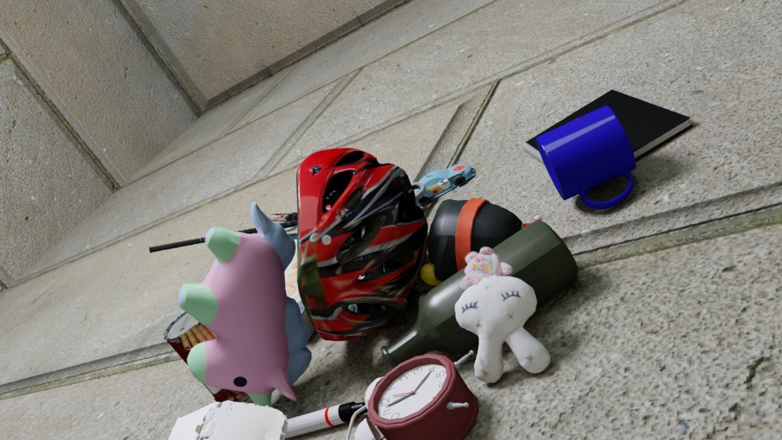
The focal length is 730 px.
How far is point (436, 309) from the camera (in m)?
0.699
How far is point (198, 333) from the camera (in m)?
0.891
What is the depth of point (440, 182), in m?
1.101
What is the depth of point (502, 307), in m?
0.655
